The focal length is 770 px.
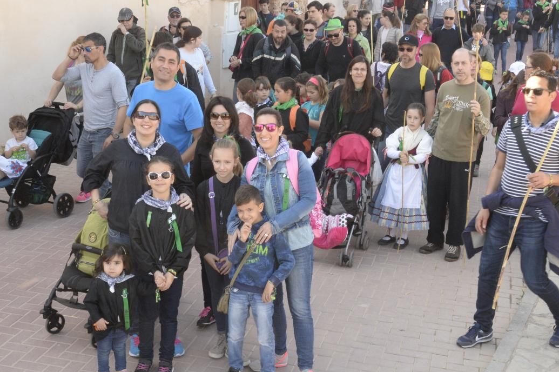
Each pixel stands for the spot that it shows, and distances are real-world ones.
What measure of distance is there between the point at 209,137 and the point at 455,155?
8.99 feet

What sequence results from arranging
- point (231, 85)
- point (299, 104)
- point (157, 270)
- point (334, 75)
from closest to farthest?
1. point (157, 270)
2. point (299, 104)
3. point (334, 75)
4. point (231, 85)

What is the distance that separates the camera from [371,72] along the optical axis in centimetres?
1001

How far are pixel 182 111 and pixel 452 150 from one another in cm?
274

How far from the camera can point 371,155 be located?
7.70m

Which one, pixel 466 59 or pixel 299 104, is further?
pixel 299 104

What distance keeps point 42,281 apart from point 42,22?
5044mm

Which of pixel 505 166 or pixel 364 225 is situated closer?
pixel 505 166

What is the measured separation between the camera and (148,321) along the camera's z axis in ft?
17.4

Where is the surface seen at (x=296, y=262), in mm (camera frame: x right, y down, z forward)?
(113, 501, 5069)

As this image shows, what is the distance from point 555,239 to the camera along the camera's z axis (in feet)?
17.7

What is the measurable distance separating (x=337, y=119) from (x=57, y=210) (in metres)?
3.19

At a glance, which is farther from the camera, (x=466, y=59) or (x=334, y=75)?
(x=334, y=75)

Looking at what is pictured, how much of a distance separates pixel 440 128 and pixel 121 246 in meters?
3.68

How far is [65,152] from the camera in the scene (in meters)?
8.48

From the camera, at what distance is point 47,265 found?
7.19 meters

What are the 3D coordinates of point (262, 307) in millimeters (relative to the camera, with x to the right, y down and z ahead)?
(-113, 797, 5054)

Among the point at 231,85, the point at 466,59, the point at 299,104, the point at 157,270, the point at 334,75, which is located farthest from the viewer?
the point at 231,85

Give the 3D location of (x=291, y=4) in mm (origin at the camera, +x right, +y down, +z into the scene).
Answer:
(252, -3697, 15788)

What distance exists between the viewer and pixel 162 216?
5.15 metres

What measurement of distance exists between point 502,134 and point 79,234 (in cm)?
323

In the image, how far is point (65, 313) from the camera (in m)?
6.27

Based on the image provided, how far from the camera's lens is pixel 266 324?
5.06 meters
